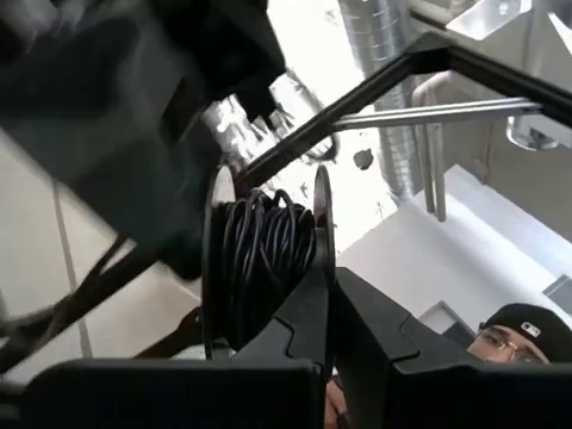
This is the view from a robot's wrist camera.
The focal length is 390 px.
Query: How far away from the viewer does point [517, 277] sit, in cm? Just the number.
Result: 311
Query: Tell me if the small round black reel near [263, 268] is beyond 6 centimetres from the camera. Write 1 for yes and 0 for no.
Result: 1
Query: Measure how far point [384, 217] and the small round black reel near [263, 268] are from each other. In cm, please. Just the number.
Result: 389
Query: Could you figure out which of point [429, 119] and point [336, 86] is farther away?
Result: point [336, 86]
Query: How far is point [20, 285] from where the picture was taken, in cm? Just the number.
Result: 232
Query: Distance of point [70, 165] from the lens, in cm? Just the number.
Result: 11
